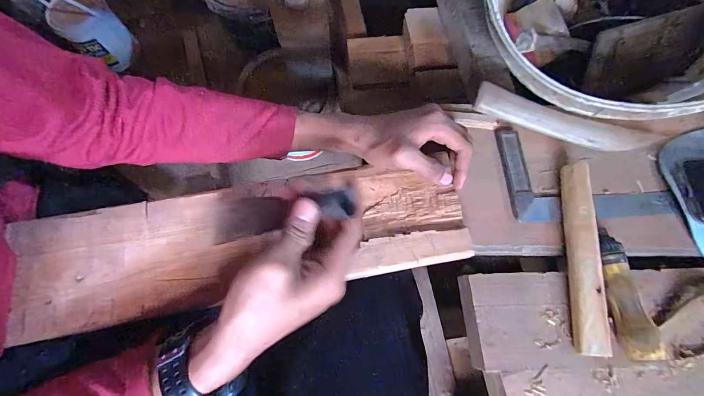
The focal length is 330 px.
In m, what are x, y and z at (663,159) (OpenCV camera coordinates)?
(0.378, -0.046, 0.399)

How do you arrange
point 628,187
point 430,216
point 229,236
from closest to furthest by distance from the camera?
1. point 229,236
2. point 430,216
3. point 628,187

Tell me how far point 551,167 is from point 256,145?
0.346 meters

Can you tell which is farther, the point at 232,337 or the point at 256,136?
the point at 256,136

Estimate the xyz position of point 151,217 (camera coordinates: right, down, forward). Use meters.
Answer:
(-0.206, 0.020, 0.339)

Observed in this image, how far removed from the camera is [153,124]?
1.021 feet

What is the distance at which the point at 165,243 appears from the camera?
0.332 metres

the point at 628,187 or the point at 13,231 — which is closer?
the point at 13,231

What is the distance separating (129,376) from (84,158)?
0.197 m

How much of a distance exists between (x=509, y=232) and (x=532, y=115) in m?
0.145

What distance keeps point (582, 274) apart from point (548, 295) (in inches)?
1.56

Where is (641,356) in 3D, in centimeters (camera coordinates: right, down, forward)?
(27.0, 14.8, 30.7)

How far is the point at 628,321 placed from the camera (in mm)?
323

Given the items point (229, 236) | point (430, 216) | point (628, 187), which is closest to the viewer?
point (229, 236)

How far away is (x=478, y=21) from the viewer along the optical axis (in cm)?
50.8

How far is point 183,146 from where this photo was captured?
0.330 meters

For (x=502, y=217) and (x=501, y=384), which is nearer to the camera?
(x=501, y=384)

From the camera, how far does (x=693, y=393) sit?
0.325 m

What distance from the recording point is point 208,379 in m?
0.229

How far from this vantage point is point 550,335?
1.105ft

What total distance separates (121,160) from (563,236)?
0.470m

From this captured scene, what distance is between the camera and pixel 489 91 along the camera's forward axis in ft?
1.325

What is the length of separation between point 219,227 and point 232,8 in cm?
77.0
